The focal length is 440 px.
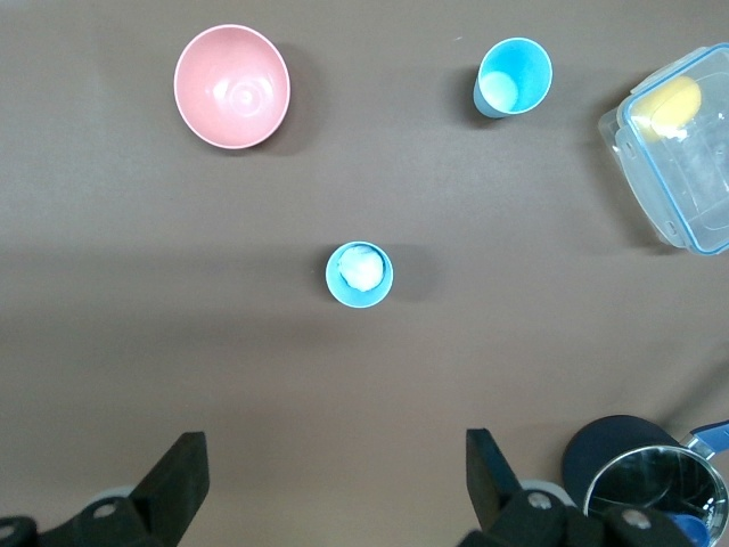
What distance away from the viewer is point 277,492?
64.1 cm

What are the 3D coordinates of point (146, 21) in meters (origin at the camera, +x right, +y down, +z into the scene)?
(-0.272, -0.313, 0.538)

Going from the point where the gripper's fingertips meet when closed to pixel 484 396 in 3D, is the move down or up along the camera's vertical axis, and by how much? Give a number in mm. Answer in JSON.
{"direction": "down", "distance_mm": 105}

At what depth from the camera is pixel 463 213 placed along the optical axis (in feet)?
1.84

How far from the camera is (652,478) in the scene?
1.854ft

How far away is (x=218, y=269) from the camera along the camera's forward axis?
1.928 ft

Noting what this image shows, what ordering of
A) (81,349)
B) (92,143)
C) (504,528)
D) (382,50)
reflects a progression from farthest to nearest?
(81,349) > (92,143) > (382,50) > (504,528)

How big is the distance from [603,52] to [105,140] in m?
0.63

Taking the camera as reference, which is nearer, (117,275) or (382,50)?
(382,50)

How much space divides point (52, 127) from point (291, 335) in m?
0.41

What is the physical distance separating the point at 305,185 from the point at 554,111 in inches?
12.60

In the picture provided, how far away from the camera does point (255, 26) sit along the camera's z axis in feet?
1.75

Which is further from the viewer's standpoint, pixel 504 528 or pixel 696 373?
pixel 696 373

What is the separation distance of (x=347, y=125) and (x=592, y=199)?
0.32 meters

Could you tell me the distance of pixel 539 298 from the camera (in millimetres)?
576

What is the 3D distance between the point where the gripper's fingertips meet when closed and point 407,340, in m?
0.43

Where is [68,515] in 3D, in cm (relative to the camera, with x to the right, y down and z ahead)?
(-45.3, 36.5, 66.3)

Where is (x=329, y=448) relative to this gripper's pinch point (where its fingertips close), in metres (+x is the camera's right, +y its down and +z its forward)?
(-0.043, 0.186, 0.461)

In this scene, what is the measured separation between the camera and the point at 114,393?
62.6 centimetres

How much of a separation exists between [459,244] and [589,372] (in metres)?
0.25

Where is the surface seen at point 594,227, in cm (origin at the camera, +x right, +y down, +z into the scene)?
(28.8, -6.1, 55.7)

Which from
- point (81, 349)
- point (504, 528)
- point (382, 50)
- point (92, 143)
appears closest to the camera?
point (504, 528)

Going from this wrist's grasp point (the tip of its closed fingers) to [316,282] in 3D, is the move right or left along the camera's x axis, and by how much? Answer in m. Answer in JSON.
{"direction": "left", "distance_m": 0.057}

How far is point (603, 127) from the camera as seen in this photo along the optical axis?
1.743 feet

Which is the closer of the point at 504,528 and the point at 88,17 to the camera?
the point at 504,528

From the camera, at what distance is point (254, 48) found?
0.51 meters

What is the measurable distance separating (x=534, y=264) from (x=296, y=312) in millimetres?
319
